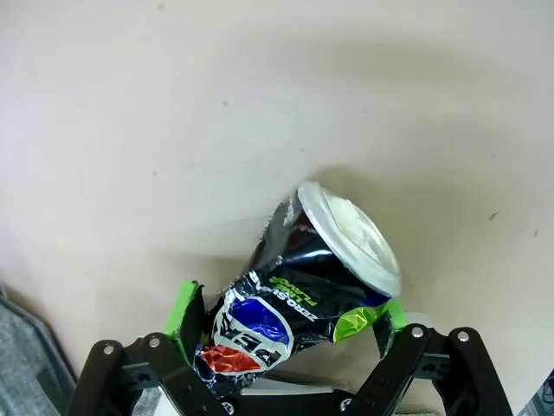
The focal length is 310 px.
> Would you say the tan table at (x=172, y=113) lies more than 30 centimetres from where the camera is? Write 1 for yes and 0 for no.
0
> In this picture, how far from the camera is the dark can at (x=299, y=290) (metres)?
I'd estimate 0.110 metres.
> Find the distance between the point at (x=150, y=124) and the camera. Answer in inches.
It's about 5.8 inches away.
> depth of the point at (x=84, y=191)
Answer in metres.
Roughly 0.168 metres.
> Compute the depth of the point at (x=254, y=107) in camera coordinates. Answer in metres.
About 0.137 metres from the camera.
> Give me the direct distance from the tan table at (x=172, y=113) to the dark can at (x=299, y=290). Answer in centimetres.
They're about 10.2 centimetres apart.
